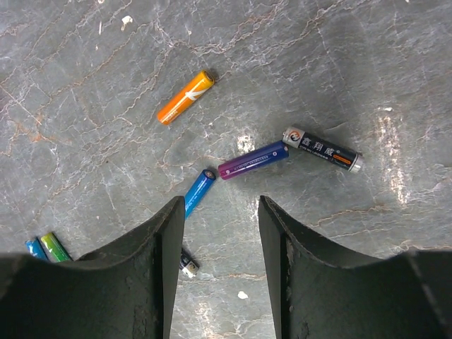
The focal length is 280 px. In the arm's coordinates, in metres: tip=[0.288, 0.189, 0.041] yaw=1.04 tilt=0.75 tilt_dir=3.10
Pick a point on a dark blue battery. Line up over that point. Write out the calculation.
Dark blue battery: pixel (196, 192)
Spot straight below the gripper: (240, 187)
Offset right in the picture ≈ -0.027 m
Offset up in the picture ≈ -0.004 m
Picture right, in the arm's axes = (cos(yaw), sin(yaw)) = (cos(1.04), sin(1.04)) = (0.506, 0.862)
Picture up, in the arm's axes = (-sin(yaw), cos(yaw)) = (-0.862, 0.506)
Move = offset right · picture right + offset up · picture up = -0.027 · (0.506, 0.862) + (-0.004) · (-0.862, 0.506) = (-0.010, -0.025) m
New position = tip + move = (0.288, 0.189) + (-0.010, -0.025) = (0.278, 0.164) m
Distance to move = √((-0.010)² + (-0.025)²) = 0.027 m
Lined up already (within 0.02 m)? 0.027 ≥ 0.02, so no
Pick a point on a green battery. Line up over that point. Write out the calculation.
Green battery: pixel (55, 248)
Spot straight below the gripper: (240, 187)
Offset right in the picture ≈ -0.182 m
Offset up in the picture ≈ -0.079 m
Picture right, in the arm's axes = (cos(yaw), sin(yaw)) = (cos(1.04), sin(1.04)) = (0.506, 0.862)
Picture up, in the arm's axes = (-sin(yaw), cos(yaw)) = (-0.862, 0.506)
Move = offset right · picture right + offset up · picture up = -0.182 · (0.506, 0.862) + (-0.079) · (-0.862, 0.506) = (-0.024, -0.197) m
New position = tip + move = (0.288, 0.189) + (-0.024, -0.197) = (0.264, -0.008) m
Distance to move = √((-0.024)² + (-0.197)²) = 0.198 m
Lined up already (within 0.02 m)? 0.198 ≥ 0.02, so no
